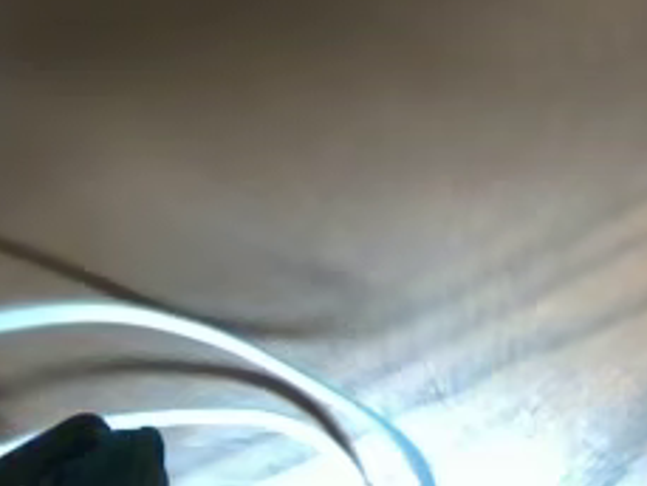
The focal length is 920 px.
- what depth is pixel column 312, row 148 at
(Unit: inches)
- 7.9 inches
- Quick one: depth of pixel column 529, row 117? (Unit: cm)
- 20.1 centimetres
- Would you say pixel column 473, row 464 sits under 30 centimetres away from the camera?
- Yep
